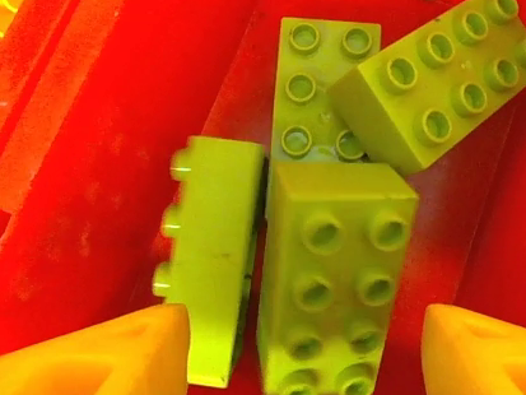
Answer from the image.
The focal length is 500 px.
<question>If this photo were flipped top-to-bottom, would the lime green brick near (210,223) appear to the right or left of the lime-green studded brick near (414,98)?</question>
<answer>Left</answer>
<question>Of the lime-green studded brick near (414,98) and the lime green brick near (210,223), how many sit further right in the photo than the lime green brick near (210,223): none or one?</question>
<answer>One</answer>
